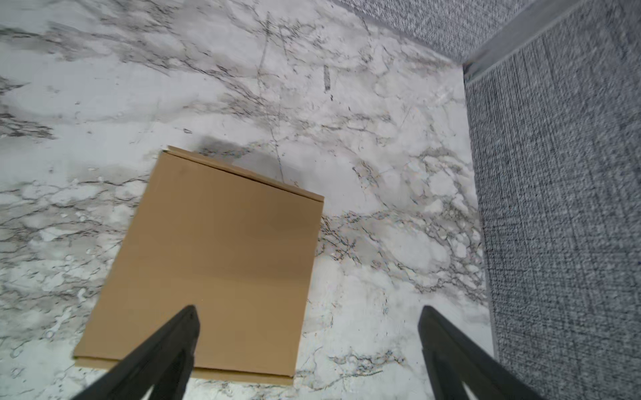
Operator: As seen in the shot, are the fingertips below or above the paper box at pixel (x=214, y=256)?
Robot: Below.
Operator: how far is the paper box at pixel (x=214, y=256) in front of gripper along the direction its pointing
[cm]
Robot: 8.6 centimeters.
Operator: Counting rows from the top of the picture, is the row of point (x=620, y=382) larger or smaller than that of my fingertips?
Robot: Larger.
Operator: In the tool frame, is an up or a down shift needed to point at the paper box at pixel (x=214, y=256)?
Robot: Down.
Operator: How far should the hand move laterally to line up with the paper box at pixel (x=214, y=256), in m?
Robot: 0.079 meters left.
